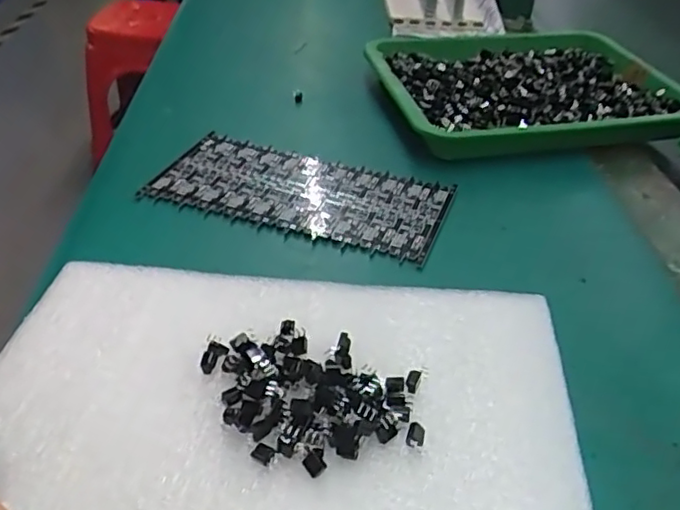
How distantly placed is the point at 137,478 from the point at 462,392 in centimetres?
11.7

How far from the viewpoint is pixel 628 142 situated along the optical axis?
16.51 inches

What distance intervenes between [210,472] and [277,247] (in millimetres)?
142

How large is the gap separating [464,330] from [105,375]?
144 millimetres

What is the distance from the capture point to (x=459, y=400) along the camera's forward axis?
0.23 meters

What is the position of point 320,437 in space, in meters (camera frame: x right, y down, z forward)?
(-0.007, 0.062, 0.215)

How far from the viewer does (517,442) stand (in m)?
0.22

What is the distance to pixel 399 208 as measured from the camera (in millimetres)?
346

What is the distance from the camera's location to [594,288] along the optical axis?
0.996ft

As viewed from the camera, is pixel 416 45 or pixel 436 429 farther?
pixel 416 45

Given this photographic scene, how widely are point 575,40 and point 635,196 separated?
0.22 m

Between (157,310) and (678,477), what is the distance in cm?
21.4

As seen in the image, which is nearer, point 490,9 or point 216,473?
point 216,473

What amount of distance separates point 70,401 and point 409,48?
1.230ft

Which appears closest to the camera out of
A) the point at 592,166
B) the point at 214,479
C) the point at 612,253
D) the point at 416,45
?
the point at 214,479

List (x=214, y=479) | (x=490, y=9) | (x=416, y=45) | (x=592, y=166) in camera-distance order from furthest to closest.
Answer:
(x=490, y=9), (x=416, y=45), (x=592, y=166), (x=214, y=479)

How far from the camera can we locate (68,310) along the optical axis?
0.27 metres

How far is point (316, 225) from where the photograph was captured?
334mm

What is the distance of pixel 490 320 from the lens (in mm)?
266

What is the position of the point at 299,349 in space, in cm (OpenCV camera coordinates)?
(-1.6, 3.7, 24.9)

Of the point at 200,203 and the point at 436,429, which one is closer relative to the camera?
the point at 436,429

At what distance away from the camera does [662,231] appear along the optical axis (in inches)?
13.58

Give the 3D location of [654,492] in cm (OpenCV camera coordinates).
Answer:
(11.1, 8.4, 21.5)
